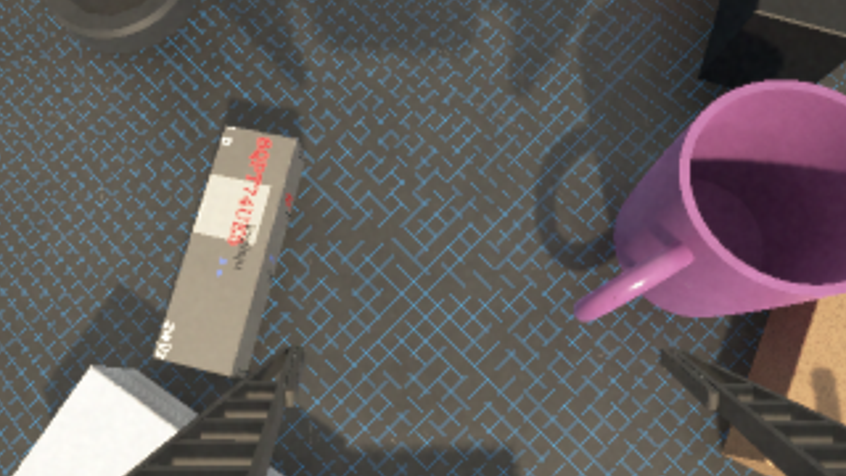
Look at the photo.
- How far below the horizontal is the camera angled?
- 77°
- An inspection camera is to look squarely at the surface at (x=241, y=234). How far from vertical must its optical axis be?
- 0°
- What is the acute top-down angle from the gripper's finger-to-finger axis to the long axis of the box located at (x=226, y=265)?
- 77°
